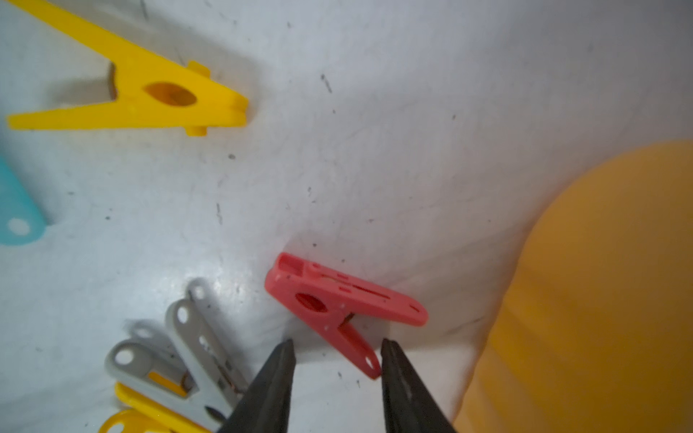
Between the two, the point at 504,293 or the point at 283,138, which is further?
the point at 504,293

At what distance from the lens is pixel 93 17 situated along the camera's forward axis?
0.061 meters

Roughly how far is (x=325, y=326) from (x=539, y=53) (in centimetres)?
10.2

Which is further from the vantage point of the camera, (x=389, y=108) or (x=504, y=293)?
(x=504, y=293)

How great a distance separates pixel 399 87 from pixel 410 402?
82 millimetres

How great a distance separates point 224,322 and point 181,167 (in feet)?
0.173

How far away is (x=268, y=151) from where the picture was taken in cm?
7.4

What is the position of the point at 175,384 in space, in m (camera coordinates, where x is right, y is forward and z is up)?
(-0.059, 0.087, -0.056)

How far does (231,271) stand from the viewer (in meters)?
0.084

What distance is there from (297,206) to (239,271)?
0.030 meters

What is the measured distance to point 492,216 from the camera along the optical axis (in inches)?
3.36

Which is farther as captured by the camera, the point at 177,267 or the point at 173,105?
the point at 177,267

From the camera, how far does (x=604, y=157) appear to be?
8.2 cm

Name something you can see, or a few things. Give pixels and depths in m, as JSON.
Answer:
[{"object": "red clothespin", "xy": [325, 300], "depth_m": 0.077}, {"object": "tabletop", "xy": [374, 150], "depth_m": 0.076}]

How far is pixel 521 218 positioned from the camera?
86 millimetres

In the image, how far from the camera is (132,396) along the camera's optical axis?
0.083m

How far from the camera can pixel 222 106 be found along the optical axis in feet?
0.202

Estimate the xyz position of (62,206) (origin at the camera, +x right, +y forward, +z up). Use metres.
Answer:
(-0.084, 0.073, 0.003)
